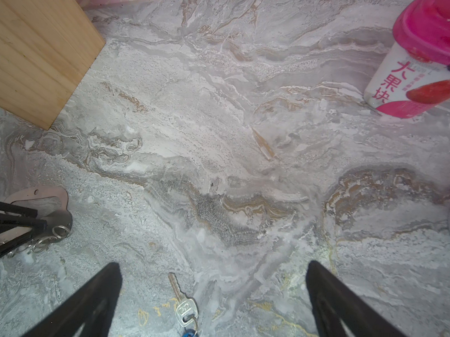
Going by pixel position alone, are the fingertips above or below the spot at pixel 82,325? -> Above
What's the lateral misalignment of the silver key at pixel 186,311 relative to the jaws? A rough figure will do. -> 3 cm to the left
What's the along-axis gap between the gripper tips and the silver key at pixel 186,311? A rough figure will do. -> About 6 cm
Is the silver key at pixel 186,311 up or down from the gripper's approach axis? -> Down
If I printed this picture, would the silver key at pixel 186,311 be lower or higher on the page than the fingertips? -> Lower
